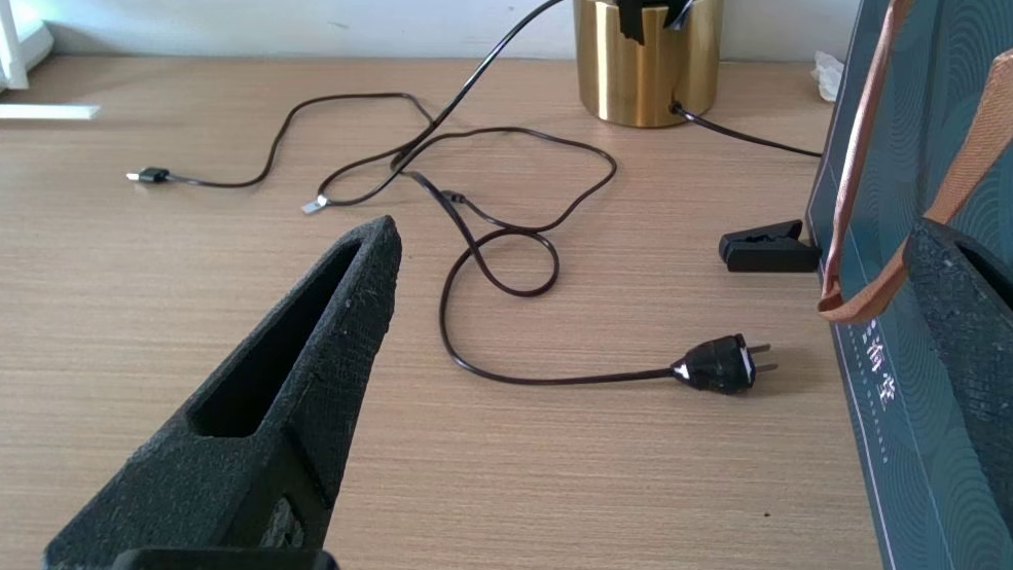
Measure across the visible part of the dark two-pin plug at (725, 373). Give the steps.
Physical size ≈ 3.1 cm
Opposite edges: (714, 341), (733, 393)
Size in pixels = √((733 − 714)² + (393 − 341)²) = 55 px
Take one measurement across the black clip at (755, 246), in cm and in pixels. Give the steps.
Physical size ≈ 6.3 cm
Opposite edges: (719, 246), (815, 246)
Size in pixels = 815 − 719 = 96 px
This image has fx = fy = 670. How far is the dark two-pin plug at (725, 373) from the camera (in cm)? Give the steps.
Depth = focal length × physical size / size in pixels = 670 × 3.1 / 55 = 37.8 cm
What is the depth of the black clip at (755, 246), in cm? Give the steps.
Depth = focal length × physical size / size in pixels = 670 × 6.3 / 96 = 44.0 cm
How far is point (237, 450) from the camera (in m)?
0.07
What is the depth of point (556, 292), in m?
0.43
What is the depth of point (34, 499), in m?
0.34
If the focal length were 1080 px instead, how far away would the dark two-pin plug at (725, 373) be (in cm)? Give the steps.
Depth = focal length × physical size / size in pixels = 1080 × 3.1 / 55 = 60.9 cm
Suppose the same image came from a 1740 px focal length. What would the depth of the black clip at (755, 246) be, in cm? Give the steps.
Depth = focal length × physical size / size in pixels = 1740 × 6.3 / 96 = 114.2 cm
